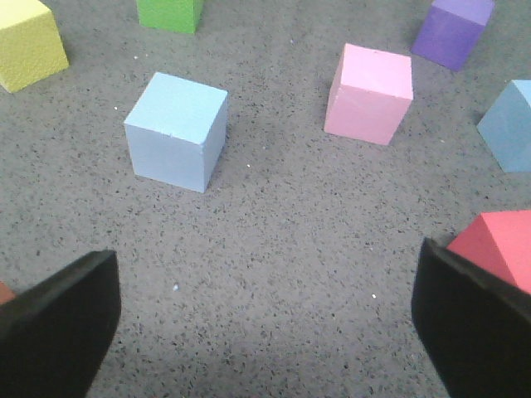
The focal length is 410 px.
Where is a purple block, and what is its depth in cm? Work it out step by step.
Location: (454, 25)
Endpoints: (427, 15), (478, 38)
Size in pixels = √((478 - 427)² + (38 - 15)²) = 56 px
True size ≈ 5.9 cm
Depth = focal length × true size / size in pixels = 410 × 5.9 / 56 = 43.2 cm
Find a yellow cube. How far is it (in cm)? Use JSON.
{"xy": [31, 51], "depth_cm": 36.2}
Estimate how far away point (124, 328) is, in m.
0.26
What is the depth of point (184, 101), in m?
0.31
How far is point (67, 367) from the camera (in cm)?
7.6
